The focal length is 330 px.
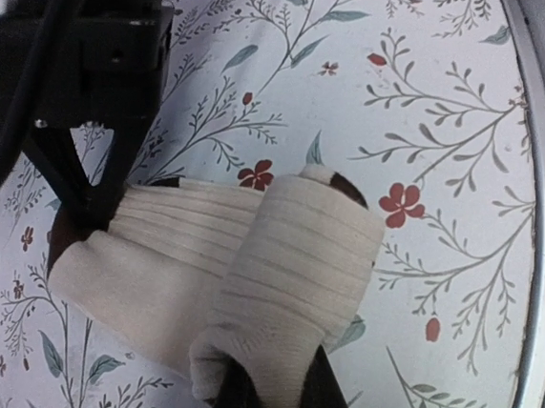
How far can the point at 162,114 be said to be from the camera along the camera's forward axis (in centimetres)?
17.6

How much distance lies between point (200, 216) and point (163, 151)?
0.058 metres

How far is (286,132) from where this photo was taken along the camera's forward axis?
146mm

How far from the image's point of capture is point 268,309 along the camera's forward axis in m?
0.079

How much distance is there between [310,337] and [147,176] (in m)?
0.122

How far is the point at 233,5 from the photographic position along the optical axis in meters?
0.202

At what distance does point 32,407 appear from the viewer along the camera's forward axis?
131 mm

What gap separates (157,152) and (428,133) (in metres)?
0.134

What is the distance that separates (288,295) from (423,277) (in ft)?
0.184

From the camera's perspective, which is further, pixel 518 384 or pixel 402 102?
pixel 402 102

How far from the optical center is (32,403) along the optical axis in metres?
0.132

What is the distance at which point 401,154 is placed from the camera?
0.415ft

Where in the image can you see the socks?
(235,255)

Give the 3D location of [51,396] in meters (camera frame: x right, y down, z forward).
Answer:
(-0.124, 0.108, 0.131)

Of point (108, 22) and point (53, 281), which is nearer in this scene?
point (108, 22)

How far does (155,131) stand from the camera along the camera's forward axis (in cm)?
17.3

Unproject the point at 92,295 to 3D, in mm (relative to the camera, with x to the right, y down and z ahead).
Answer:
(-71, 37, 112)

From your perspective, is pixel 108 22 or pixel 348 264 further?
pixel 348 264
